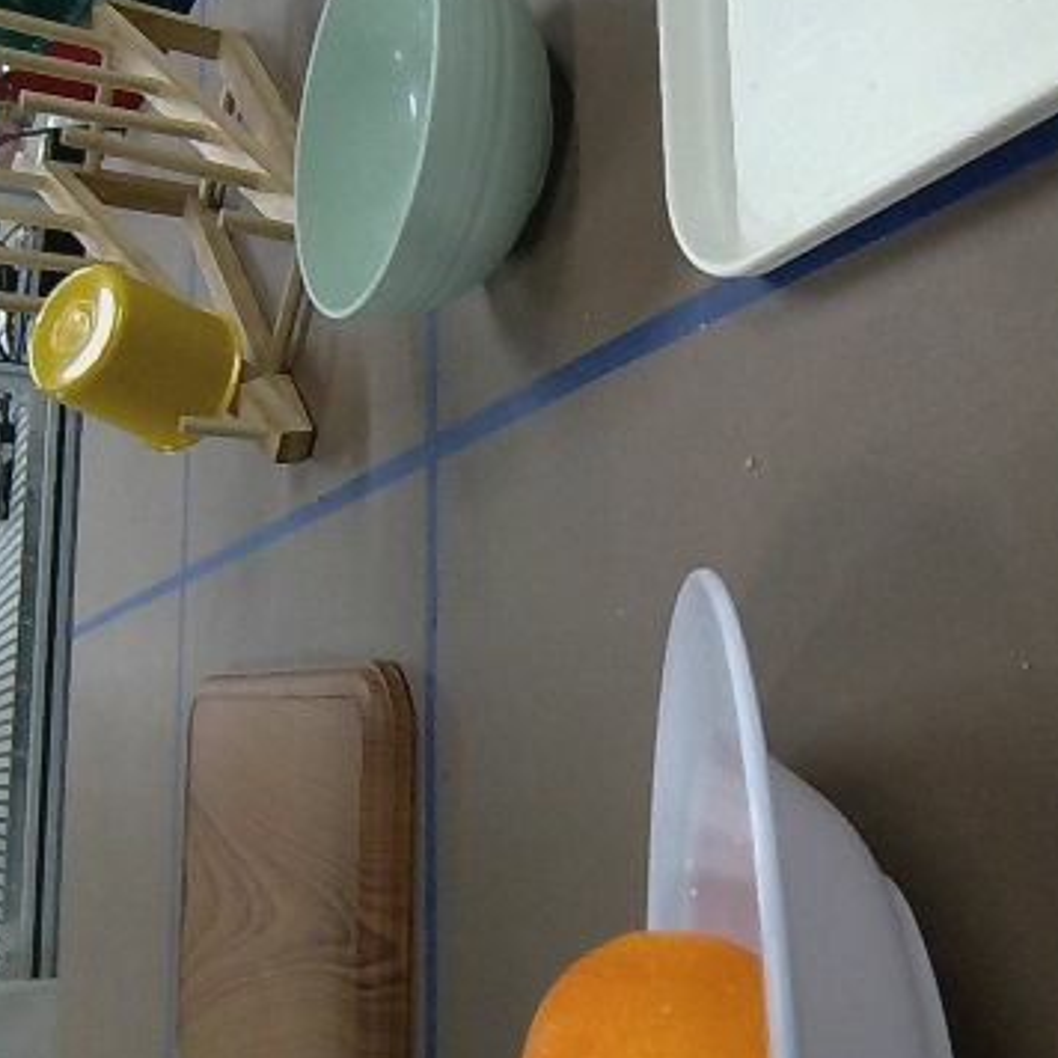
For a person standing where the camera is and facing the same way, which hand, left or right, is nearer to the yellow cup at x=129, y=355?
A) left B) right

A

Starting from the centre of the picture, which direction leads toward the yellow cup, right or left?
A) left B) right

A

